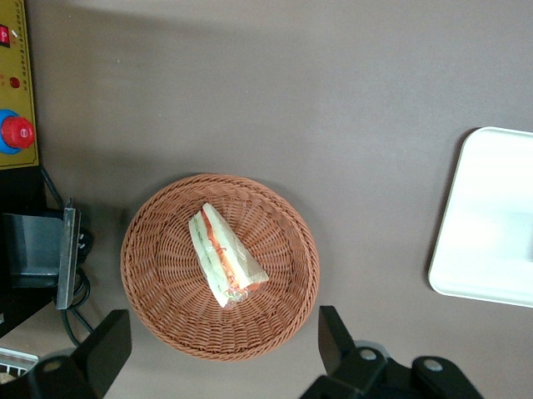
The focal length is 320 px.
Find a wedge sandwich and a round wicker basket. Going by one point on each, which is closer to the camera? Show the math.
Wedge sandwich: at (224, 256), depth ≈ 42.0 cm
Round wicker basket: at (166, 324), depth ≈ 50.9 cm
Depths: 42.0 < 50.9
Answer: wedge sandwich
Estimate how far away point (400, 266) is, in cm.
52.1
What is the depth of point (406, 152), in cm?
48.1
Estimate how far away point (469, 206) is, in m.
0.49
